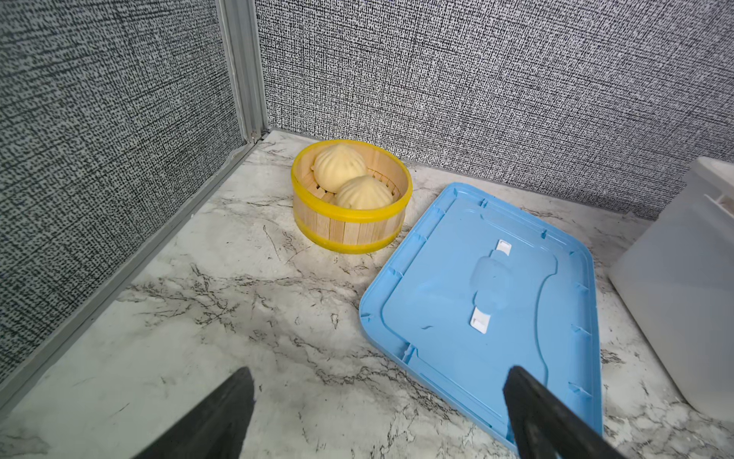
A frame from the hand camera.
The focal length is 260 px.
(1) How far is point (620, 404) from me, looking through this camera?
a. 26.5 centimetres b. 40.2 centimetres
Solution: a. 26.5 centimetres
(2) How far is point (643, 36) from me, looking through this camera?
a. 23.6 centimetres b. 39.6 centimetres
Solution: b. 39.6 centimetres
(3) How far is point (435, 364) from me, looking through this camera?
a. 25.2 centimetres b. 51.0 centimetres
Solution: a. 25.2 centimetres
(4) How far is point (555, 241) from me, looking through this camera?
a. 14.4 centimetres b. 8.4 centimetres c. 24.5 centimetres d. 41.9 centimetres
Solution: d. 41.9 centimetres
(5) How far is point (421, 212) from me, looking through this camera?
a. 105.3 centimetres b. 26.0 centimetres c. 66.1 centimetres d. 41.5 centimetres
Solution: d. 41.5 centimetres
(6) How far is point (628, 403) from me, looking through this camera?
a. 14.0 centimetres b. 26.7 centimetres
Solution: b. 26.7 centimetres
